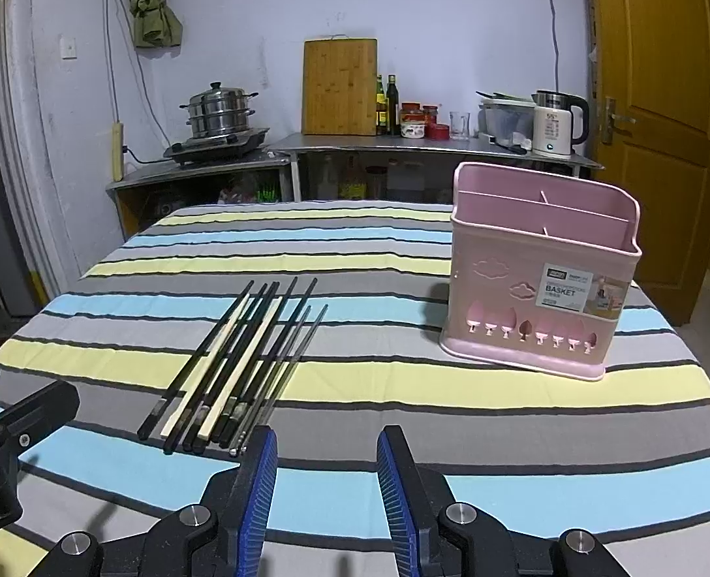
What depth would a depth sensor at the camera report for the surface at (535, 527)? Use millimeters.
The surface at (535, 527) sits 174 millimetres from the camera.
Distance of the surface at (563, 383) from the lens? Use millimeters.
The surface at (563, 383) appears at a camera distance of 278 millimetres.
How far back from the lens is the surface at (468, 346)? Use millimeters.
The distance between the lens and the surface at (468, 346) is 312 millimetres.
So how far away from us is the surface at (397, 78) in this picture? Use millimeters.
Looking through the camera, the surface at (397, 78) is about 1561 millimetres away.
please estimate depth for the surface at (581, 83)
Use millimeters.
Looking through the camera, the surface at (581, 83) is about 1472 millimetres away.
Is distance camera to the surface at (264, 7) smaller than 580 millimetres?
No.
